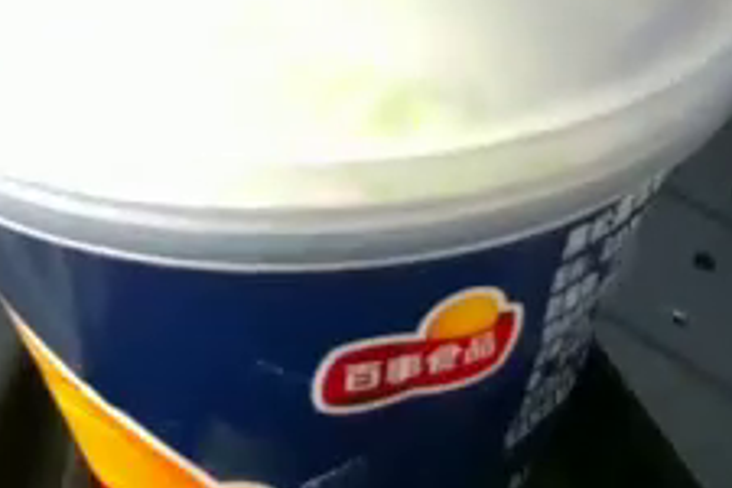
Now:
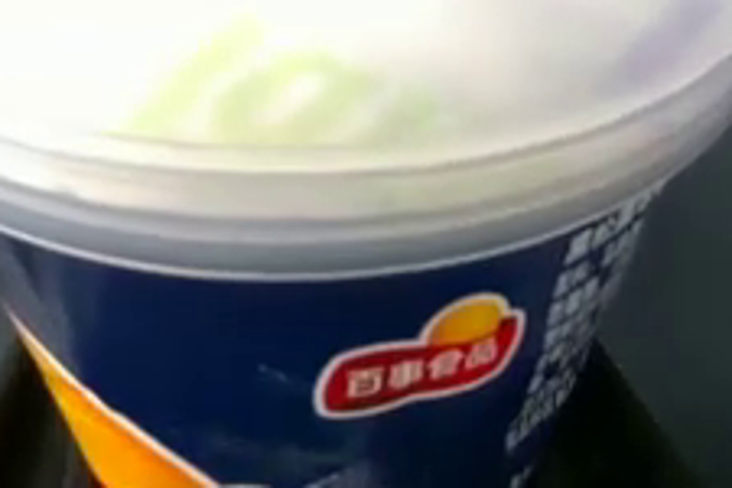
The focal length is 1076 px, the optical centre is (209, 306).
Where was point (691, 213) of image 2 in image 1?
out of view
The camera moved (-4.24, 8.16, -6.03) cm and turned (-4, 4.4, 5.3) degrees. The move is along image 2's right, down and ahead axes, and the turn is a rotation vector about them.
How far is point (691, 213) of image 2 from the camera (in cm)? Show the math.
Match in image 1: out of view, so can't triangulate
Estimated depth ~ 32.0 cm
